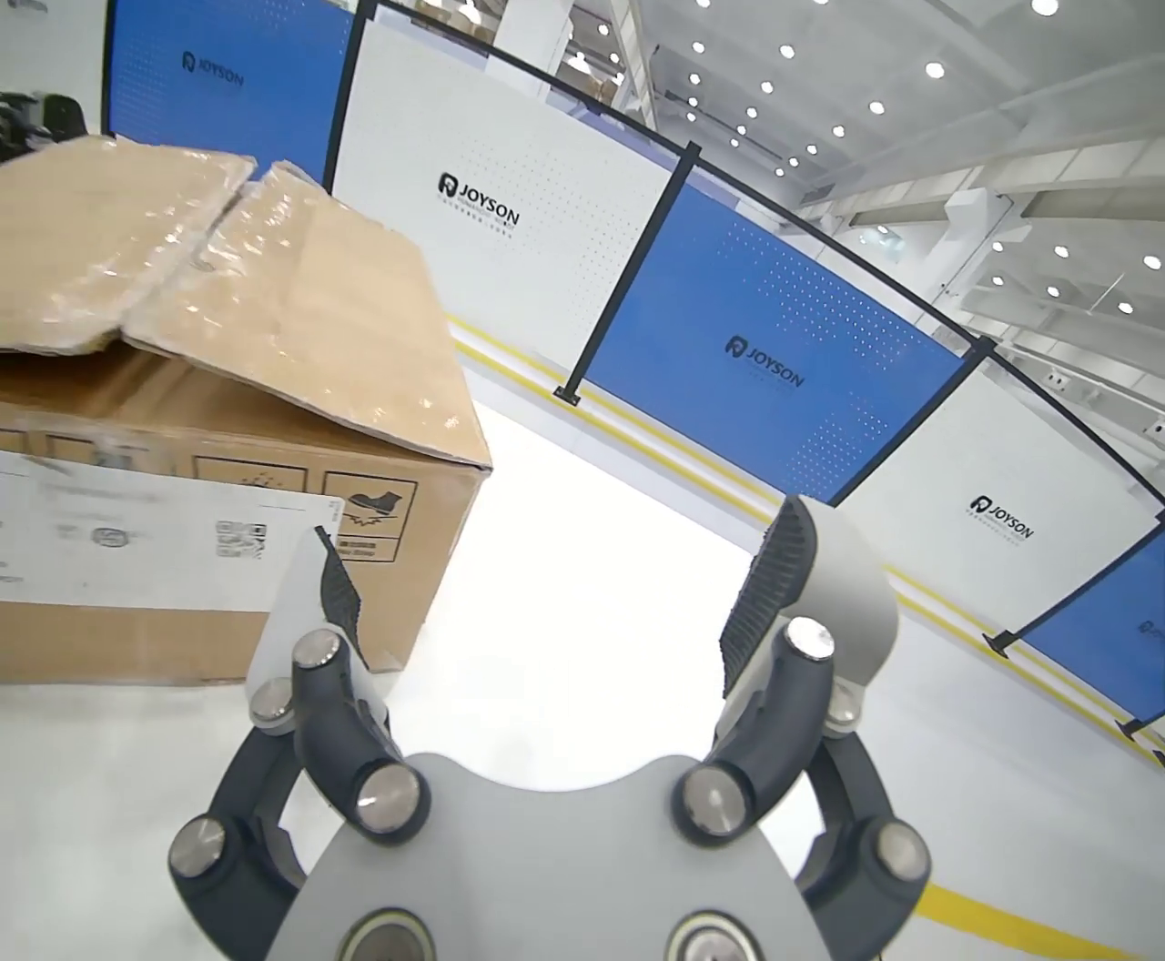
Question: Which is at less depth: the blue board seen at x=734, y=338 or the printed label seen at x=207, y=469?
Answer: Out of the blue board seen at x=734, y=338 and the printed label seen at x=207, y=469, closest to the camera is the printed label.

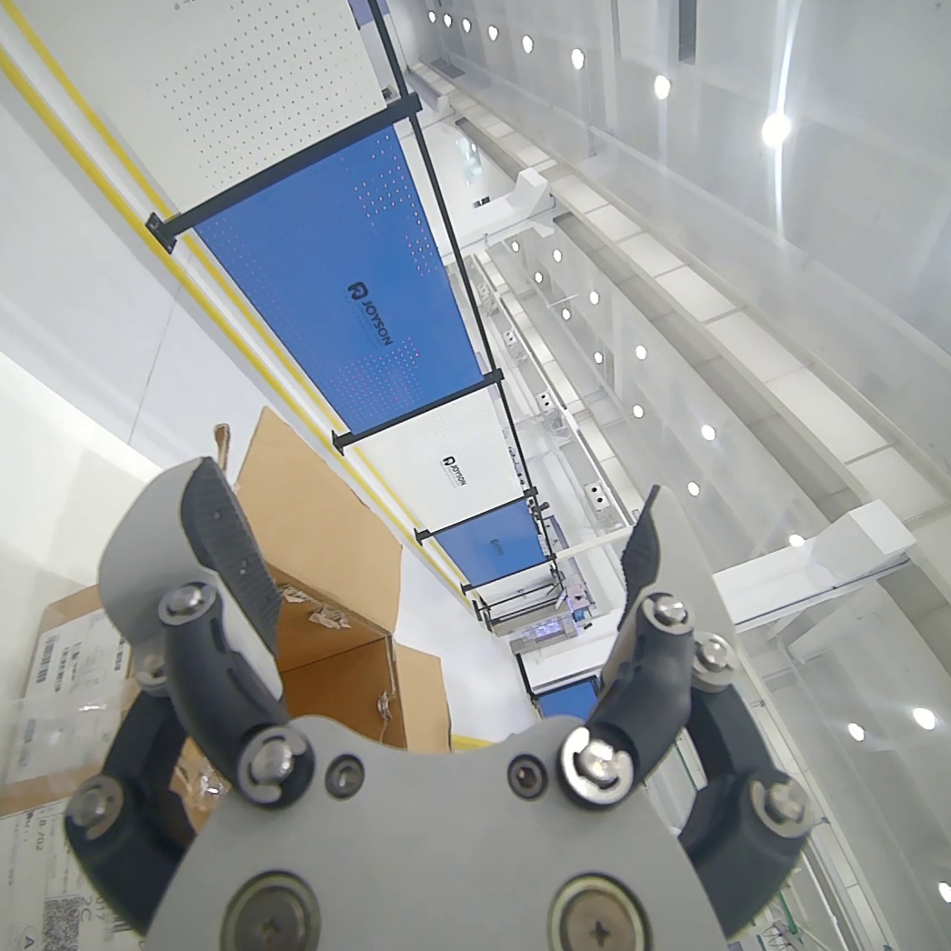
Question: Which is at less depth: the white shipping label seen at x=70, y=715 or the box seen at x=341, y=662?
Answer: Out of the white shipping label seen at x=70, y=715 and the box seen at x=341, y=662, closest to the camera is the white shipping label.

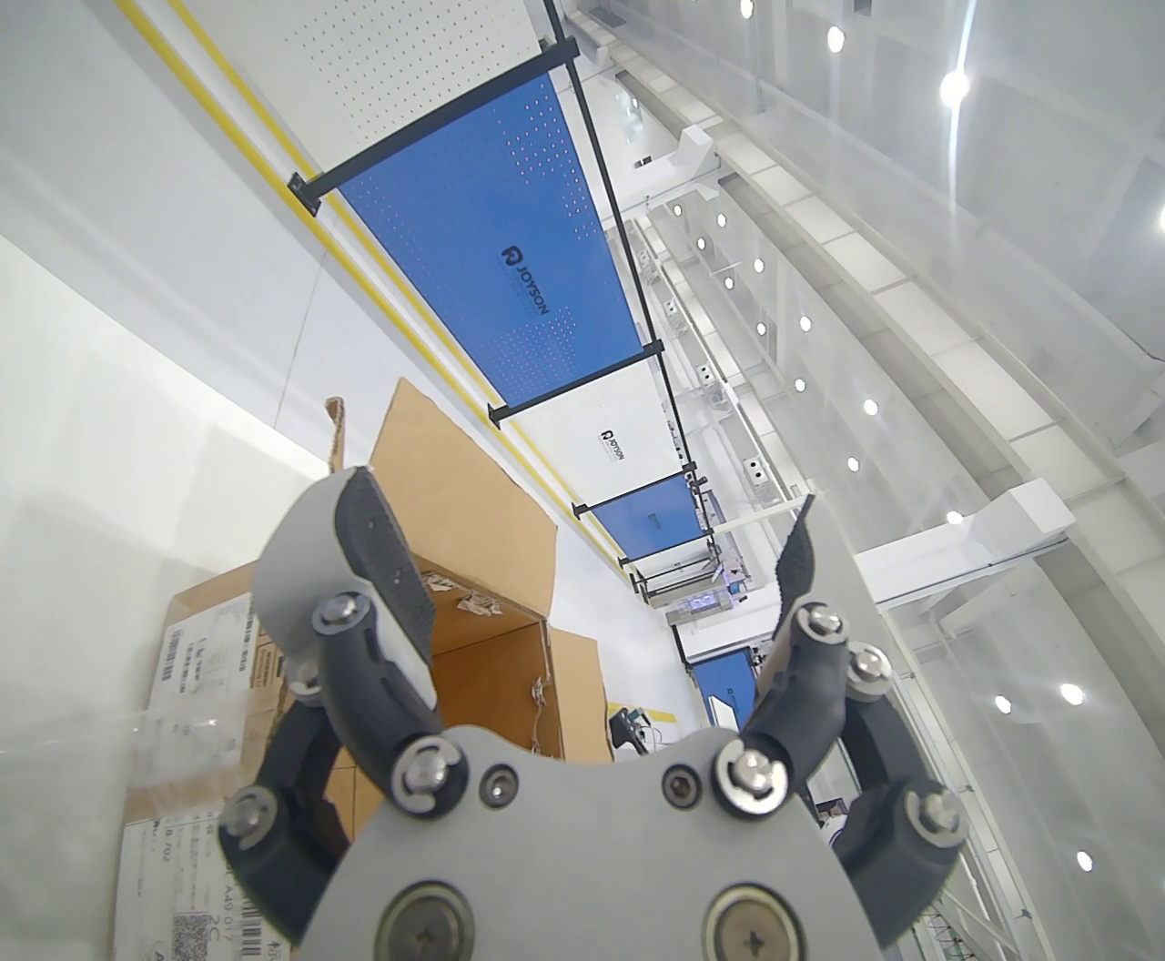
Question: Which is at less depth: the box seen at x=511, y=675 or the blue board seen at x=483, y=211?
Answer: Out of the box seen at x=511, y=675 and the blue board seen at x=483, y=211, closest to the camera is the box.

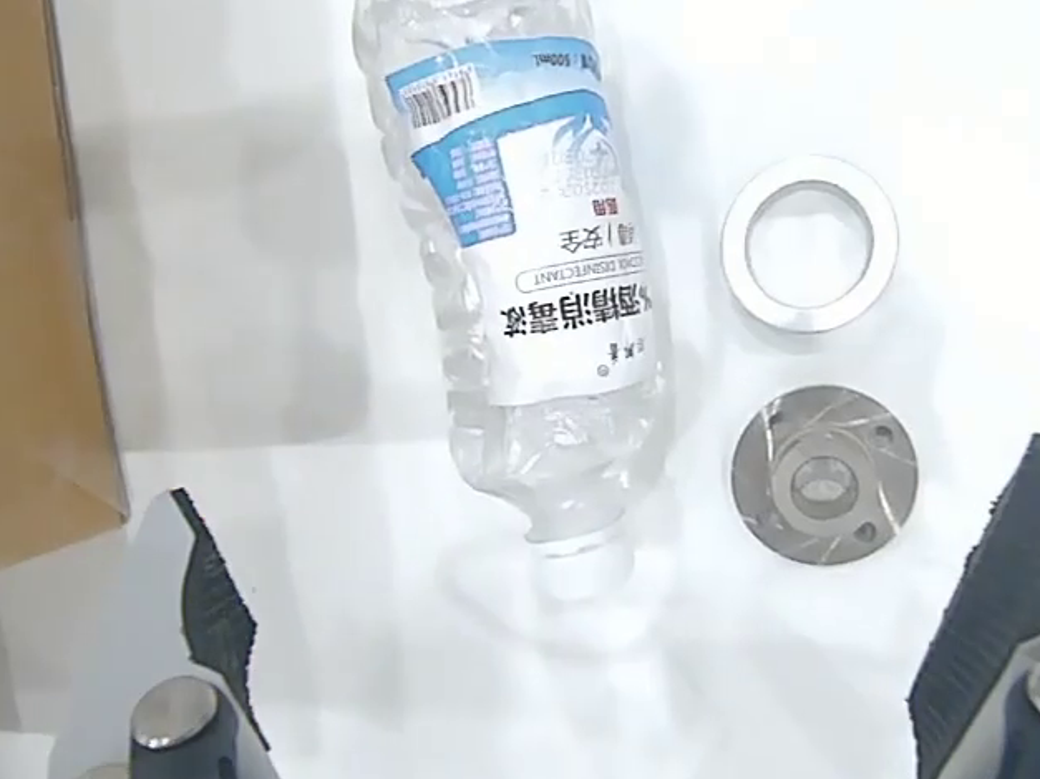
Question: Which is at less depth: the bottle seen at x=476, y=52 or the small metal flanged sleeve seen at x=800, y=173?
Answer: Out of the bottle seen at x=476, y=52 and the small metal flanged sleeve seen at x=800, y=173, closest to the camera is the bottle.

